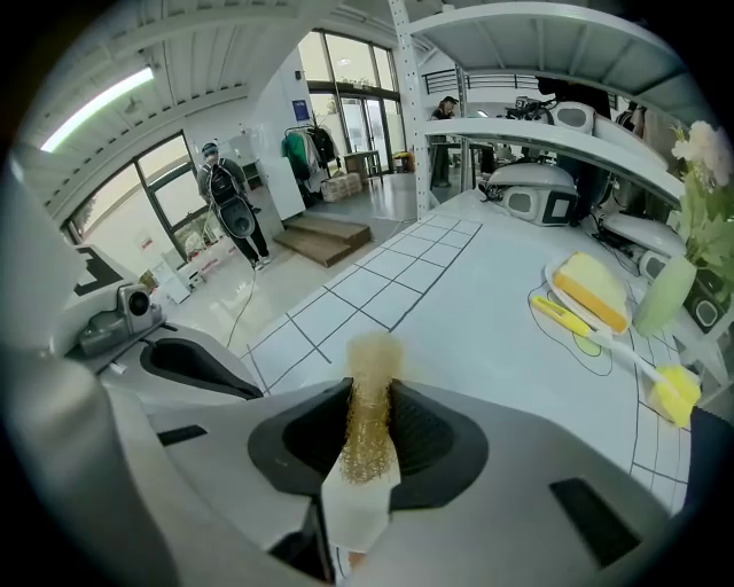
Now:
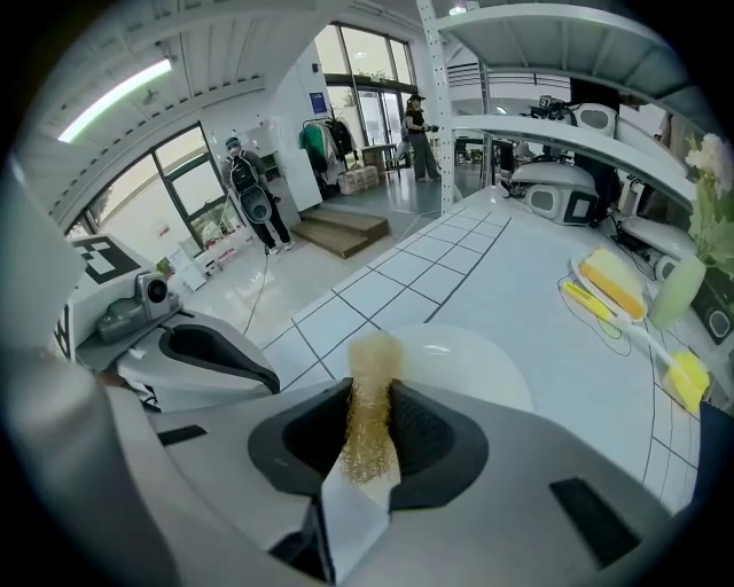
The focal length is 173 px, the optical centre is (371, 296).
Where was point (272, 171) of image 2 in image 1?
[254, 180]
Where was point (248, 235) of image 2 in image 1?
[231, 245]
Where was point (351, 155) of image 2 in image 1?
[334, 162]
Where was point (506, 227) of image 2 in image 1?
[477, 233]
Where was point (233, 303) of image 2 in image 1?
[217, 315]
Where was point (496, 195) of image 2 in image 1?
[473, 199]
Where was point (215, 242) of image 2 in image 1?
[198, 253]
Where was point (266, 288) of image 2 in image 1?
[251, 298]
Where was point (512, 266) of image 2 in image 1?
[477, 278]
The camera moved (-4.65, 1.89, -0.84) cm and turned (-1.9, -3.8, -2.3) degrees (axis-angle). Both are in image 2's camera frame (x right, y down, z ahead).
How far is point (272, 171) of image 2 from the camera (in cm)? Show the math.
In image 1: (254, 180)
Lens distortion: too large to triangulate
Depth by eye ≈ 216.7 cm
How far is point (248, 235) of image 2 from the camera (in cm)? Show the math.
In image 1: (231, 245)
Lens distortion: too large to triangulate
Depth by eye ≈ 288.2 cm
